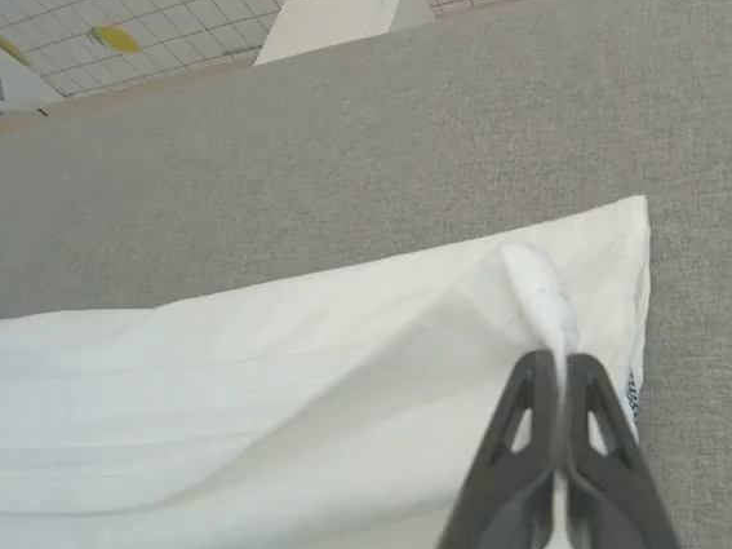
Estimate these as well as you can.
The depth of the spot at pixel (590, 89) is 30.4 cm.
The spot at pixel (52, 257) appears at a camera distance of 46.2 cm.
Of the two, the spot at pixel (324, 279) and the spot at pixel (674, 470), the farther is the spot at pixel (324, 279).
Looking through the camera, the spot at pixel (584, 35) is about 33.2 cm away.
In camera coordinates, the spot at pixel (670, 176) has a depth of 24.9 cm.
